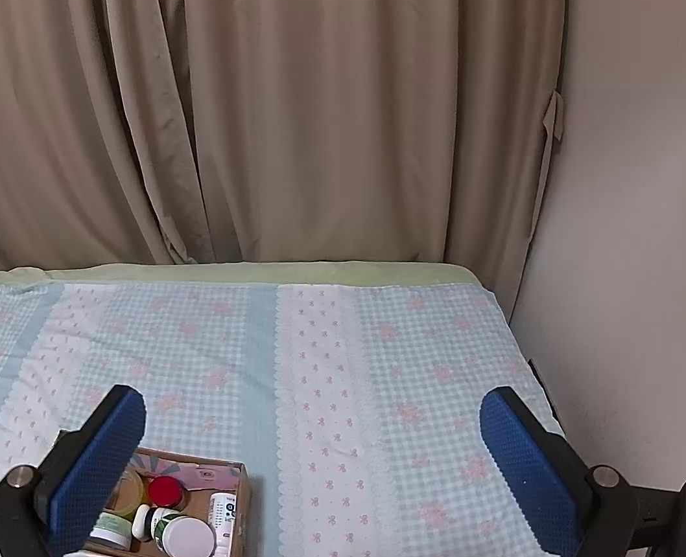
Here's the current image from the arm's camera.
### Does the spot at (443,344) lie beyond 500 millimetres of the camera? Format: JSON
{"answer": true}

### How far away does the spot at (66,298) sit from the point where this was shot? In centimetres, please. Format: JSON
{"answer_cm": 84.9}

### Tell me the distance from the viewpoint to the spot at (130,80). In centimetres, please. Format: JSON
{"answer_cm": 71.2}

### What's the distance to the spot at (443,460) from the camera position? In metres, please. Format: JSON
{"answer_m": 0.594}

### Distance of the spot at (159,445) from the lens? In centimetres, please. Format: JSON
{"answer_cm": 58.7}

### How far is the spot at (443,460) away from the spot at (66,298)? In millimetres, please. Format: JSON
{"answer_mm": 950}

